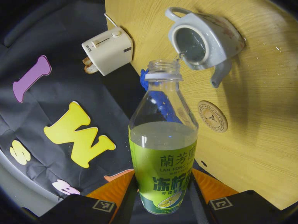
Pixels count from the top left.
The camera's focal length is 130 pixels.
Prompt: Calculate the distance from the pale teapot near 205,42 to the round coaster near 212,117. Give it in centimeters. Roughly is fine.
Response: 26 centimeters

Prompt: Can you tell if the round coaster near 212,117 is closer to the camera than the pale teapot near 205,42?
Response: No

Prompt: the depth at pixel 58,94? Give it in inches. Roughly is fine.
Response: 19 inches

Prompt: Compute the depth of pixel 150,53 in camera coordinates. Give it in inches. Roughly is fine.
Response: 15 inches

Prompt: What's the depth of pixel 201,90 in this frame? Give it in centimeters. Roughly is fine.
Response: 28 centimeters

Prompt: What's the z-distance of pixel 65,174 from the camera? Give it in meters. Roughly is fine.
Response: 0.56 meters

